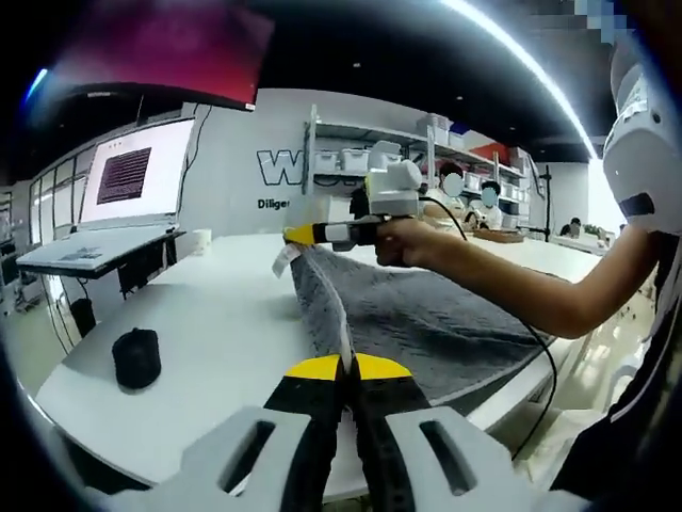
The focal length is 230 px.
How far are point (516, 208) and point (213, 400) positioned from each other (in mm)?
5259

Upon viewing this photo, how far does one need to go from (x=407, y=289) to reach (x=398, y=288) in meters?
0.018

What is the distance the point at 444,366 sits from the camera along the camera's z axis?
19.6 centimetres

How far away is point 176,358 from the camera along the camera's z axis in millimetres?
181

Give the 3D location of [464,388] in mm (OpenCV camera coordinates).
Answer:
(109, 121, 159)

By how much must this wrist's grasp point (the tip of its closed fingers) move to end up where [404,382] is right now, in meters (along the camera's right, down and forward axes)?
(0.027, 0.001, -0.045)

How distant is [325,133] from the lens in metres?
2.508

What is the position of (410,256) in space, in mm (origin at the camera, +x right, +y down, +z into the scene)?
(86, 1, 286)

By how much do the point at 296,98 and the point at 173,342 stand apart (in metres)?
3.265

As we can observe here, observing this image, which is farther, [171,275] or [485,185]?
[485,185]

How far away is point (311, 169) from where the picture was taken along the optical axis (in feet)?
7.239

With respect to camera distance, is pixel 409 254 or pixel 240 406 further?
pixel 409 254

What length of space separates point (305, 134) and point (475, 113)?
2927 mm

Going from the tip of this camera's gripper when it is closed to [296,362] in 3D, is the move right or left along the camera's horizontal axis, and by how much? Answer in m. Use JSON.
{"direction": "left", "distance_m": 0.048}

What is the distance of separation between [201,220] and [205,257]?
2.170 meters

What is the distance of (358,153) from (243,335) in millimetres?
2371

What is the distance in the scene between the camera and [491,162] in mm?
2981

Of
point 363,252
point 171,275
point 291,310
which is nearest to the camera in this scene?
point 291,310

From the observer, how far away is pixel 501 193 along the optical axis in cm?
322.5

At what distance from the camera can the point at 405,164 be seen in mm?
262

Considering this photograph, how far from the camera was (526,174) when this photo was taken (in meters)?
3.438

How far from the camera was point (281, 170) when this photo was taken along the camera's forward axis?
2.681 m

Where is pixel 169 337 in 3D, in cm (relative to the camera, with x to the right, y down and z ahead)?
(-22.8, 10.7, 21.4)

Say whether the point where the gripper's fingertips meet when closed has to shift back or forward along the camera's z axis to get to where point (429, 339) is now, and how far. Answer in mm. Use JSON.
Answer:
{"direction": "forward", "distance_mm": 122}

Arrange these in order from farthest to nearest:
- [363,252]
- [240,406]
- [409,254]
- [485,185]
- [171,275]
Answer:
[485,185], [363,252], [171,275], [409,254], [240,406]

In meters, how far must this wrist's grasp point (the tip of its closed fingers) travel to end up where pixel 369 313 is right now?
0.203
